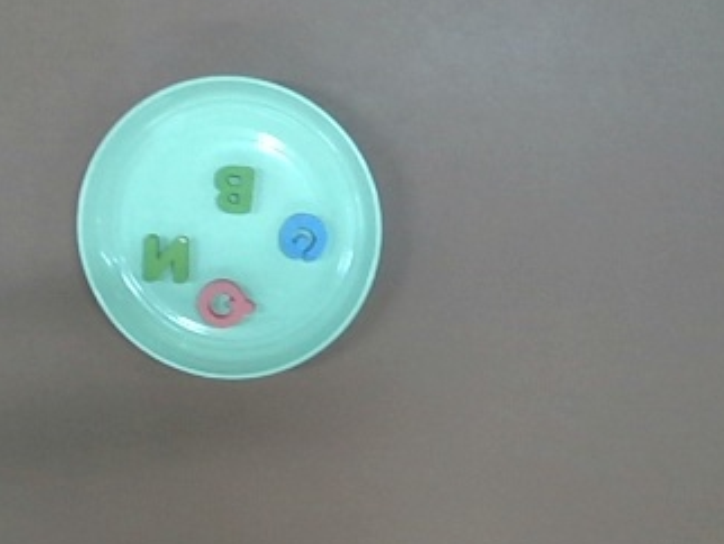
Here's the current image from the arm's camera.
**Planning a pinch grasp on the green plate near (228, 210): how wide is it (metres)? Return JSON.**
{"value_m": 0.199}

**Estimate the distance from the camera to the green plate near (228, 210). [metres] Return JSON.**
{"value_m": 0.586}

